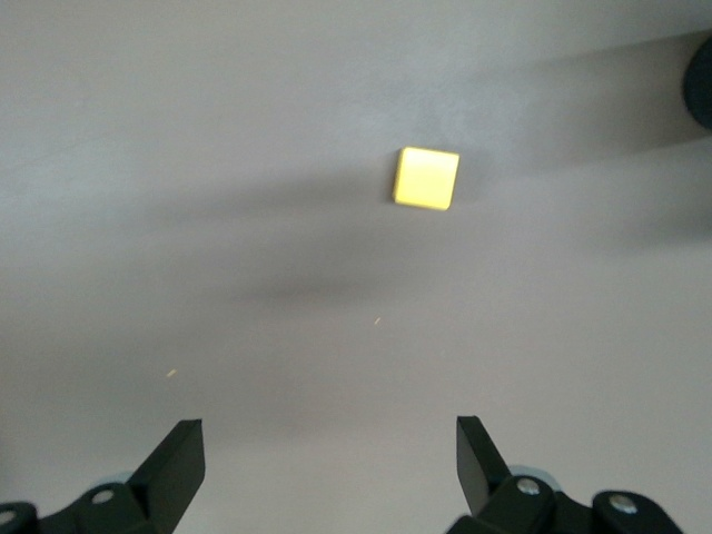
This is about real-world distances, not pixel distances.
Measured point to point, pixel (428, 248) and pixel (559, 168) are 149 millimeters apart.
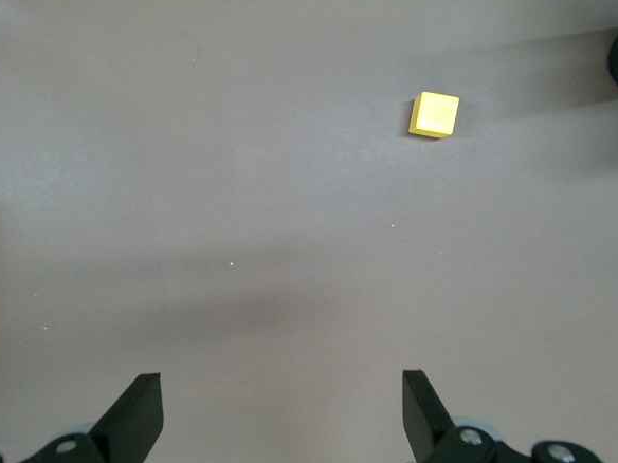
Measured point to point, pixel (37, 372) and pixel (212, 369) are 282 millimeters apart.
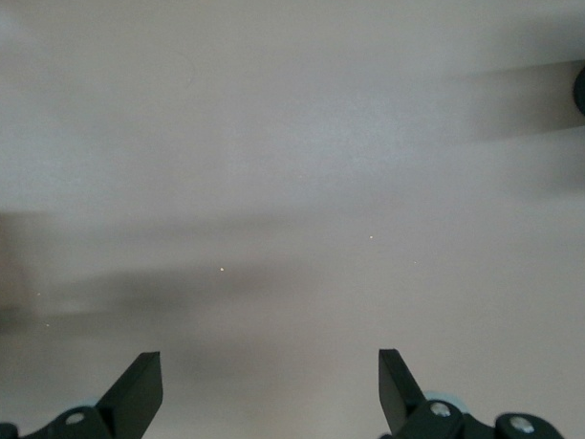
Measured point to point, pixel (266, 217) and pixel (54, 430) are 488 millimeters apart.
